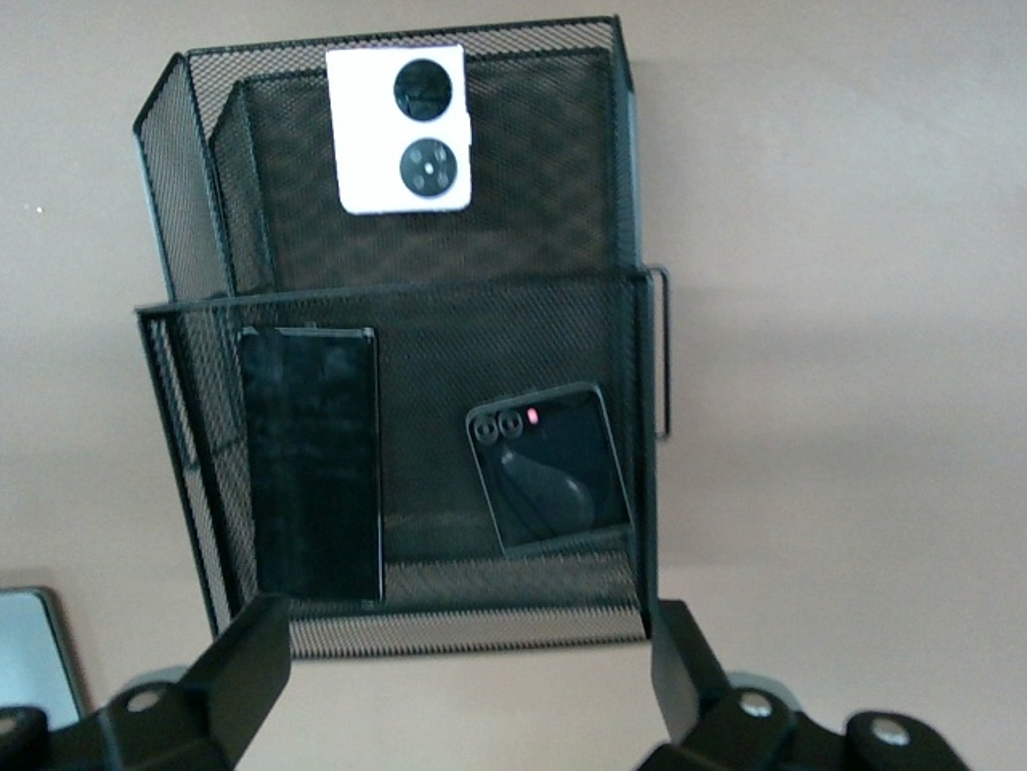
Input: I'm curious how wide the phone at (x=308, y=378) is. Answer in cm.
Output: 7.0
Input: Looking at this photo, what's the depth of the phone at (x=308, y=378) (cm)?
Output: 31.4
